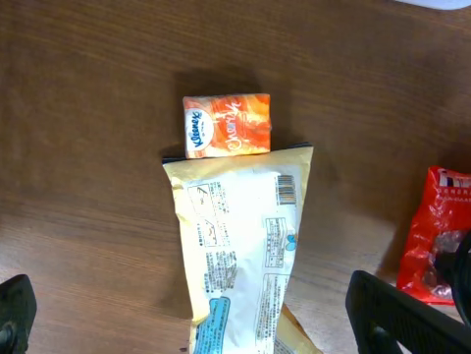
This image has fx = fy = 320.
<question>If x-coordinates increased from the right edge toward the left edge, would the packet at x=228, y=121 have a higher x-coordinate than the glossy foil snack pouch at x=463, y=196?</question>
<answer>Yes</answer>
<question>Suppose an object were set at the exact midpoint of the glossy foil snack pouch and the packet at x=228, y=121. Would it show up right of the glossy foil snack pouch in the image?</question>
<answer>No</answer>
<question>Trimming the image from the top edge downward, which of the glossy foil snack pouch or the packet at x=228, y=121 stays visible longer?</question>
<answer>The glossy foil snack pouch</answer>
